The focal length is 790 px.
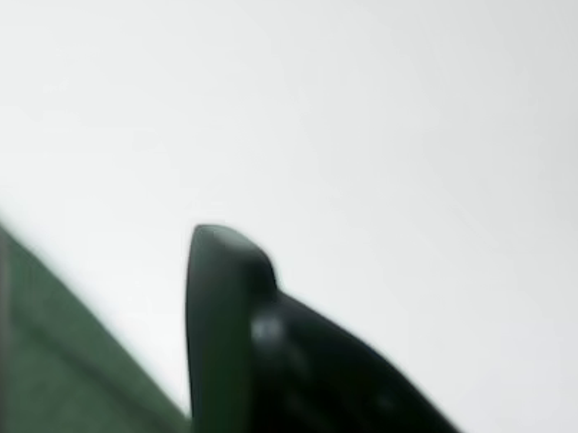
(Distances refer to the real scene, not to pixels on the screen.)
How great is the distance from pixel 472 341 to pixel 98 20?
0.185 metres

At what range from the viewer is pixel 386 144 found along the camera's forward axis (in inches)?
11.83

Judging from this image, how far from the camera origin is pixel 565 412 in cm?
26.3

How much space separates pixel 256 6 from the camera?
0.323 metres

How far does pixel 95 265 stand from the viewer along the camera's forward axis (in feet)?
0.883

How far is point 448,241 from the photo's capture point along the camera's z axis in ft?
0.937

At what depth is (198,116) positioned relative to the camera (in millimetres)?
299

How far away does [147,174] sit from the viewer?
0.940ft

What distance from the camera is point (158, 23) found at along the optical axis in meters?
0.316

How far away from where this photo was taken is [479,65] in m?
0.319

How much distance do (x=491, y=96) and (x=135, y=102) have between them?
0.129 m

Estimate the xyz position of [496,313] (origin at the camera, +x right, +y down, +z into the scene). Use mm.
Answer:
(66, 33, 276)

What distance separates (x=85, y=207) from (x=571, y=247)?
0.546ft

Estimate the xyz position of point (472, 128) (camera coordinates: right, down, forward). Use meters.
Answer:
(0.062, -0.030, 0.307)

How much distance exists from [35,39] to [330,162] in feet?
0.412

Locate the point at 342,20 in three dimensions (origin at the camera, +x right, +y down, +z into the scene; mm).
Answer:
(17, -73, 323)
